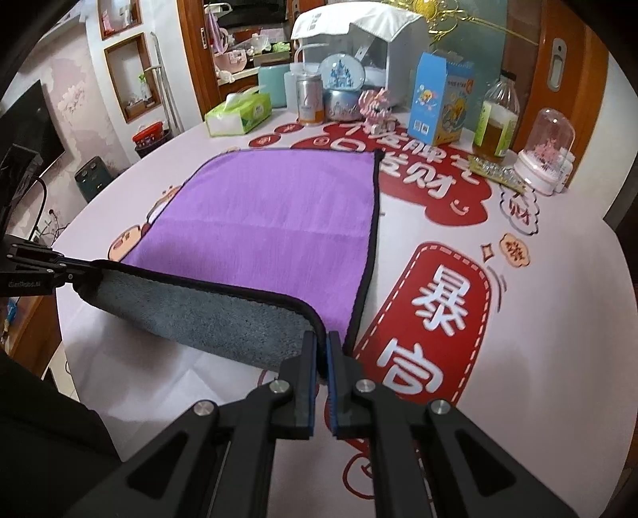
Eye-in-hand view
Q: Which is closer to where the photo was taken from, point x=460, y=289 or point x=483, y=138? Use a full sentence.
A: Between point x=460, y=289 and point x=483, y=138, the lens is nearest to point x=460, y=289.
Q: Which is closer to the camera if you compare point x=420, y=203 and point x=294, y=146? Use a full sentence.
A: From the camera's viewpoint, the closer of point x=420, y=203 and point x=294, y=146 is point x=420, y=203.
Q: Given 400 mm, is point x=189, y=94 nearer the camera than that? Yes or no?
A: No
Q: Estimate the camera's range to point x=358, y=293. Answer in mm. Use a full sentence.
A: The camera is separated from point x=358, y=293 by 204 mm.
